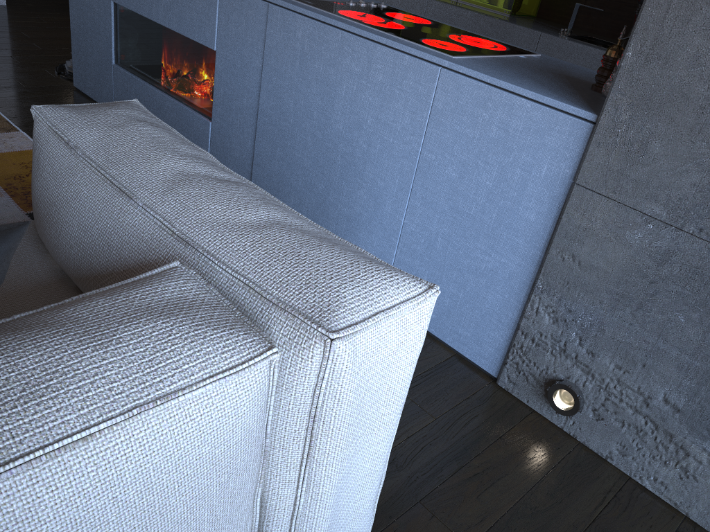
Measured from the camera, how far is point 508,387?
184 centimetres

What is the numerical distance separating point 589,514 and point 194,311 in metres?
1.17

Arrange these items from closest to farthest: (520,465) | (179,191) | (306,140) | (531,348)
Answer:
1. (179,191)
2. (520,465)
3. (531,348)
4. (306,140)

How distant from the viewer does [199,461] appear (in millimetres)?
775

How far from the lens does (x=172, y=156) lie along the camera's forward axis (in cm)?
126

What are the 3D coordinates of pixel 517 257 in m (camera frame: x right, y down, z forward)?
(0.45, -0.04, 1.72)

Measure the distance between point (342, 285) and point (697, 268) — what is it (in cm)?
90

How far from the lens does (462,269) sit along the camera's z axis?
6.12 feet

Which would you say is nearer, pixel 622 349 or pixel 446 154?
pixel 622 349

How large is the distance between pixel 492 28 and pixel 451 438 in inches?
129

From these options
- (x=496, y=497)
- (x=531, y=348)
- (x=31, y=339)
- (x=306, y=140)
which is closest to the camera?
(x=31, y=339)

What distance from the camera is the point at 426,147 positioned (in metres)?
1.85

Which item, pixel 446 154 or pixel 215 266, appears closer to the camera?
pixel 215 266

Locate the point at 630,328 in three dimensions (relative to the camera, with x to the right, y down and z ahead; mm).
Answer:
(685, 146, 1527)

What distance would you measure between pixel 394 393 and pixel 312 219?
4.42ft

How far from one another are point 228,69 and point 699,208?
180cm

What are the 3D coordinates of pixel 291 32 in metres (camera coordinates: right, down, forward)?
(-0.22, -0.83, 2.13)

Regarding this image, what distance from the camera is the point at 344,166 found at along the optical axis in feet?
6.94

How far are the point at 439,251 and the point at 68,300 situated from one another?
1256 mm

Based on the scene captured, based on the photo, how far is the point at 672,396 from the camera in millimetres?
1495

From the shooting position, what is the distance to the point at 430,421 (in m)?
1.69

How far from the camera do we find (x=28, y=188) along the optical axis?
2.39m
